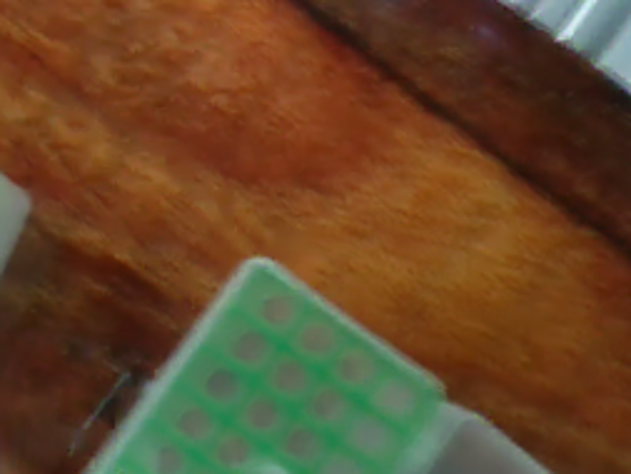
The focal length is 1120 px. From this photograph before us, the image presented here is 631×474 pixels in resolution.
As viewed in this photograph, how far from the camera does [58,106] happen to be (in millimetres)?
533

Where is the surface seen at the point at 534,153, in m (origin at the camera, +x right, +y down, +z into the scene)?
(0.105, -0.041, 0.556)

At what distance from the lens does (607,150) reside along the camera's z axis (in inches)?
22.06

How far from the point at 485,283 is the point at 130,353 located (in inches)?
6.80

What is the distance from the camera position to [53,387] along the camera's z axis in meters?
0.53

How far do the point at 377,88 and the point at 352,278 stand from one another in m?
0.09

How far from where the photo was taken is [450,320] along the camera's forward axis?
0.55 metres

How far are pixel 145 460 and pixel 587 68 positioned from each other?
0.30 meters

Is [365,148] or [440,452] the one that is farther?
[365,148]

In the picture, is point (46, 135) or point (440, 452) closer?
point (440, 452)

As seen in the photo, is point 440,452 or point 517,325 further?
point 517,325

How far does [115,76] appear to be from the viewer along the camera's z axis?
1.760 feet

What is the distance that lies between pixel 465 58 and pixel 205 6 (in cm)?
12.9

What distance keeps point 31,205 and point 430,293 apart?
0.20 metres

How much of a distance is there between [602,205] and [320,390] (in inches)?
8.45

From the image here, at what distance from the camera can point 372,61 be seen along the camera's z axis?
1.802ft

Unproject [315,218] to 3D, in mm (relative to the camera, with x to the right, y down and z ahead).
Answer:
(0, -9, 544)

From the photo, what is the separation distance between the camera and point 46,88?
0.53 meters

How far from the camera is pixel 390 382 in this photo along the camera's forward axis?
41.1 cm

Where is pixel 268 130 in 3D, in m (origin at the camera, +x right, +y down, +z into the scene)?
(-0.023, -0.051, 0.543)

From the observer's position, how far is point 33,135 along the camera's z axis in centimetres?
53.2
